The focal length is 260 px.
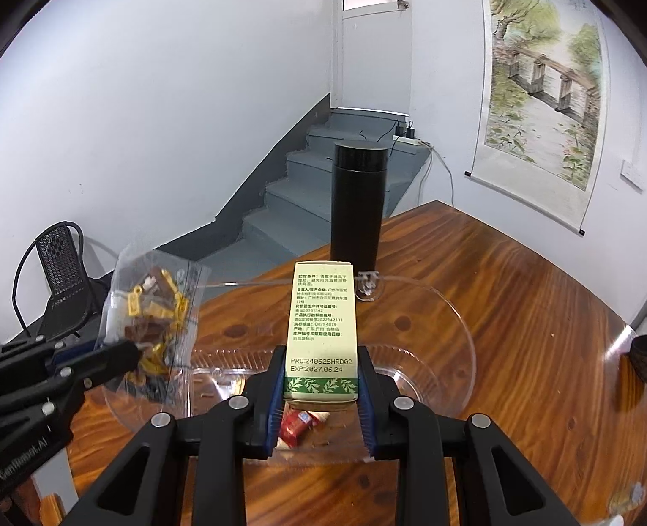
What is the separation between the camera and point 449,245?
50.0 cm

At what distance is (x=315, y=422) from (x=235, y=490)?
200mm

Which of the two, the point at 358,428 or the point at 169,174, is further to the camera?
the point at 169,174

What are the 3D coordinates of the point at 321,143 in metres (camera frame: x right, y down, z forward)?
(-0.013, -0.904, 1.831)

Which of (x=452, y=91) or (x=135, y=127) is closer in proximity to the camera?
(x=135, y=127)

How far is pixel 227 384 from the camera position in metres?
0.246

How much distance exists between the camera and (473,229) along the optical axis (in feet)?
1.856

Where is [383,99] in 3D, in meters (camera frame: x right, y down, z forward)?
(0.418, -1.164, 1.542)

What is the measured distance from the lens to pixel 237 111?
1.413 metres

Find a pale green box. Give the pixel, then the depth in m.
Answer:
(323, 327), 0.110 m

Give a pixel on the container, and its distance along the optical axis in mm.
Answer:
(460, 360), 278 mm

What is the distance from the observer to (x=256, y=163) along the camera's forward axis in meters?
1.705

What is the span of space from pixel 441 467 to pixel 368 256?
28.4 centimetres

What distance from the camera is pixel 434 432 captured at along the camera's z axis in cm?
5.8

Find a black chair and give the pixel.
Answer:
(63, 280)

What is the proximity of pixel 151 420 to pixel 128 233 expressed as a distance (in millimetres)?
1639

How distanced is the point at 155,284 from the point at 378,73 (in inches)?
77.07

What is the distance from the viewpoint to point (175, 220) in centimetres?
145.1

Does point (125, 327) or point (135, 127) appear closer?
point (125, 327)

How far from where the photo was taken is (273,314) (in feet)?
1.121
